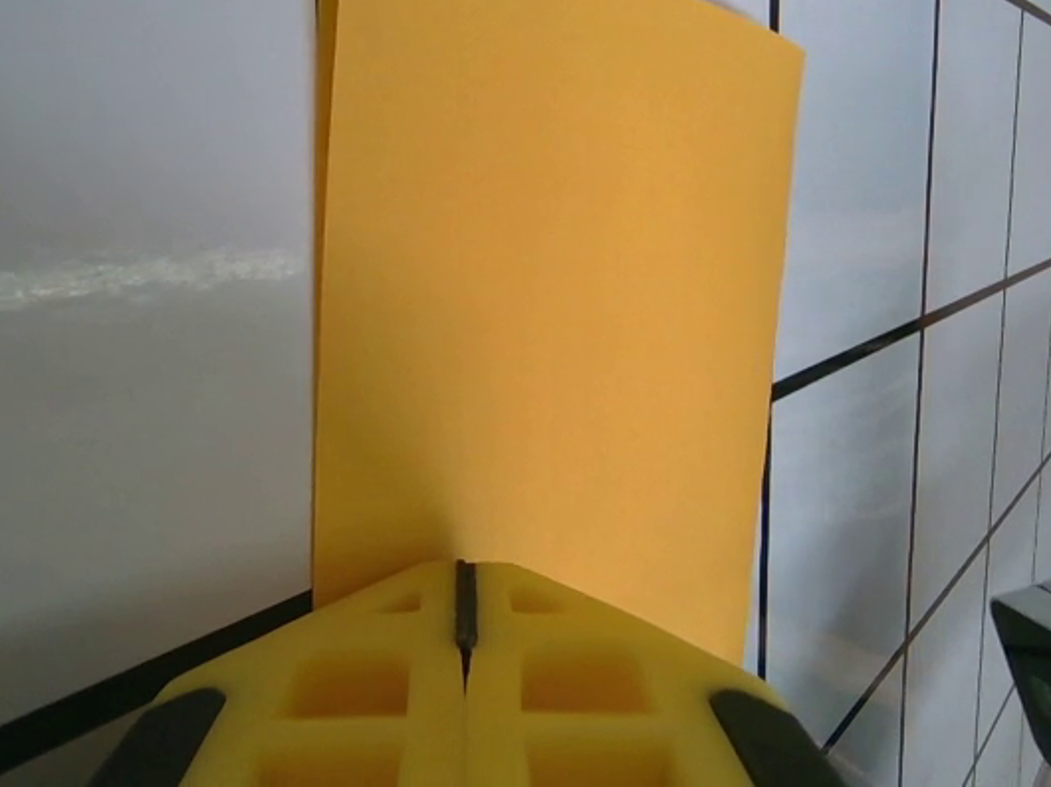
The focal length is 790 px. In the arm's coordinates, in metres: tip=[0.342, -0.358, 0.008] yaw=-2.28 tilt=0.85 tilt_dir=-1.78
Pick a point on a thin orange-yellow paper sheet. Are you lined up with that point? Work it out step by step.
Thin orange-yellow paper sheet: pixel (562, 131)
Where the gripper would land, going straight down: (444, 591)
Offset right in the picture ≈ 0.021 m
Offset up in the picture ≈ 0.057 m
Picture right, in the arm's axes = (cos(yaw), sin(yaw)) = (cos(-2.28), sin(-2.28)) = (-0.651, -0.759)
Picture up, in the arm's axes = (-sin(yaw), cos(yaw)) = (0.759, -0.651)
Move = offset right × picture right + offset up × picture up = 0.021 × (-0.651, -0.759) + 0.057 × (0.759, -0.651) = (0.030, -0.053) m
Target = tip + move = (0.342, -0.358) + (0.030, -0.053) = (0.372, -0.411) m
Distance to move = √(0.030² + (-0.053)²) = 0.061 m
Lined up (within 0.02 m)? 0.061 ≥ 0.02, so no
